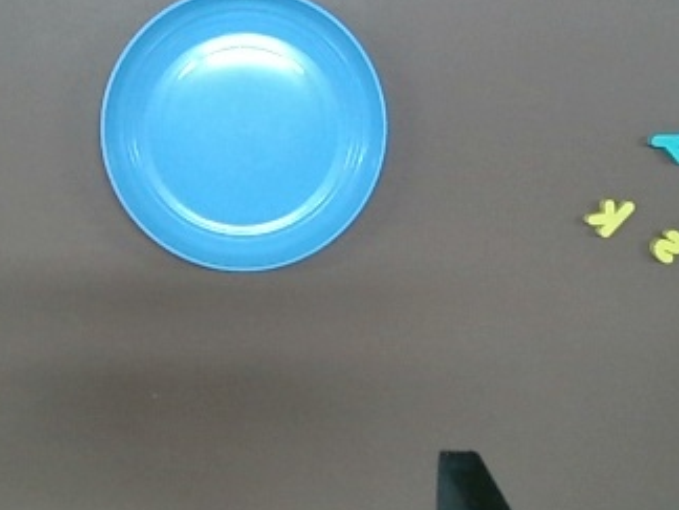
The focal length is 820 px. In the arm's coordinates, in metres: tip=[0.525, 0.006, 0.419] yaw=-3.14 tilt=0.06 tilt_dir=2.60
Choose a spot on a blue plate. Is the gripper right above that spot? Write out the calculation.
Blue plate: at (242, 112)
Where the gripper would land: (206, 180)
Error right in the image ~ 0.026 m
Error up in the image ~ 0.048 m
Image right, in the arm's axes = (cos(yaw), sin(yaw)) = (cos(-3.14), sin(-3.14)) = (-1.000, -0.002)
Image up, in the arm's axes = (-sin(yaw), cos(yaw)) = (0.002, -1.000)
Move = error right * image right + error up * image up = 0.026 * (-1.000, -0.002) + 0.048 * (0.002, -1.000) = (-0.026, -0.048) m
New position = tip + move = (0.525, 0.006) + (-0.026, -0.048) = (0.499, -0.042) m
Distance to move = sqrt((-0.026)**2 + (-0.048)**2) = 0.055 m
Lined up (within 0.02 m)? 0.055 >= 0.02, so no
